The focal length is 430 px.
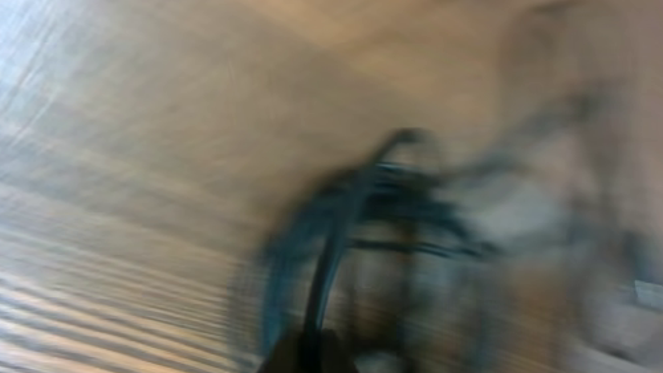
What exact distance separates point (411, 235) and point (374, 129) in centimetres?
5.0

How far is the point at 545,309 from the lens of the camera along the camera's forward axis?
0.728 feet

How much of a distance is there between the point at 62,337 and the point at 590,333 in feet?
0.833

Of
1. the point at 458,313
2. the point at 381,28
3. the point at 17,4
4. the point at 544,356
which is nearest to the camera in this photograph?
the point at 17,4

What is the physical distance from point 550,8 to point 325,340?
19.0 centimetres

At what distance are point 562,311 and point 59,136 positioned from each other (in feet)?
0.797

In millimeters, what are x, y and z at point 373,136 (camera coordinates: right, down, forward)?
(17, -21, 178)

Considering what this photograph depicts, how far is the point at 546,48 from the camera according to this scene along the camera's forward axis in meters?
0.203

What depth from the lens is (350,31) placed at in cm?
17.0

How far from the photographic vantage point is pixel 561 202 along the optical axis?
217mm

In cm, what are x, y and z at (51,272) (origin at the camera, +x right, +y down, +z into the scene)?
(-9.8, 3.0, 14.3)

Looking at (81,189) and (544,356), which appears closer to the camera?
(81,189)

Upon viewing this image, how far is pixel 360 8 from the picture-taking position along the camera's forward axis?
0.558 feet

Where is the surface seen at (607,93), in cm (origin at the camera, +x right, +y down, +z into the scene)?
(13.6, -4.6, 21.8)

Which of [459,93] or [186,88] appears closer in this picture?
[186,88]

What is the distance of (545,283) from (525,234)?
3.0cm

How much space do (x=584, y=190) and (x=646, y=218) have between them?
5.0 centimetres

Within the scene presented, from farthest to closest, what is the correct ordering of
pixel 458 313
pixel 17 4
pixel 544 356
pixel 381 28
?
1. pixel 544 356
2. pixel 458 313
3. pixel 381 28
4. pixel 17 4

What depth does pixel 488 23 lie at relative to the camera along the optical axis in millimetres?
190

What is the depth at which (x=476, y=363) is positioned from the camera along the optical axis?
0.694 feet

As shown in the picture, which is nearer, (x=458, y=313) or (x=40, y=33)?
(x=40, y=33)

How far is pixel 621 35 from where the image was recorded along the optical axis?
217 mm

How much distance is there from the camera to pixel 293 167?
6.63 inches
